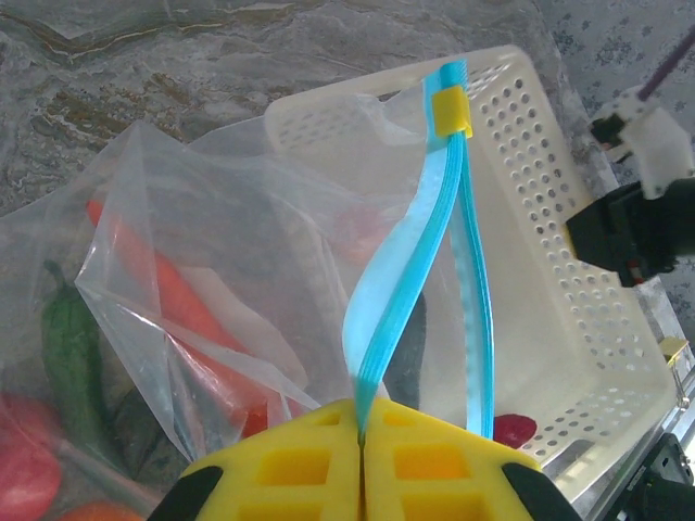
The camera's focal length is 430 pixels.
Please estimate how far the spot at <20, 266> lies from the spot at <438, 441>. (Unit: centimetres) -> They're about 28.5cm apart.
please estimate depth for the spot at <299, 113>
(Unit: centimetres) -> The depth is 29.1cm.
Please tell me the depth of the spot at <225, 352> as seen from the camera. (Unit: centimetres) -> 28.1cm or so.
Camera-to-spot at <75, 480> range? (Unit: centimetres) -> Maybe 24.3cm.
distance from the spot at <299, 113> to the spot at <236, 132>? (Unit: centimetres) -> I'd say 7.7cm.
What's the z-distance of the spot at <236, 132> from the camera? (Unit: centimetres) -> Looks like 34.2cm.
